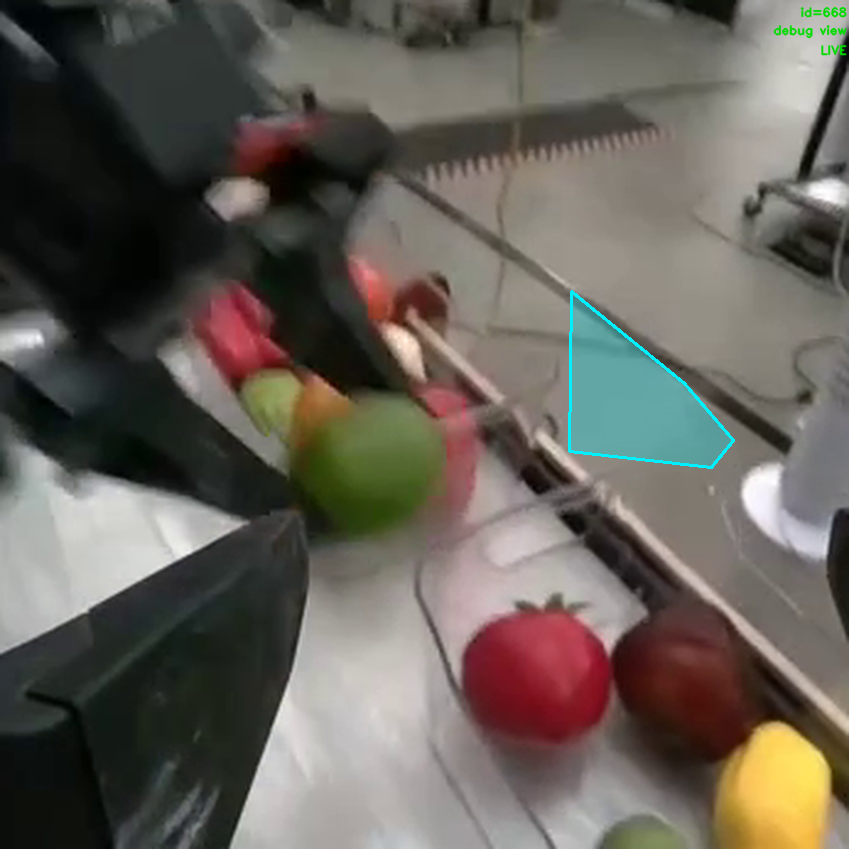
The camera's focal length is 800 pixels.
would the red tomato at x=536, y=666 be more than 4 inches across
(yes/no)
no
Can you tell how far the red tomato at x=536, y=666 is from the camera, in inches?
14.1
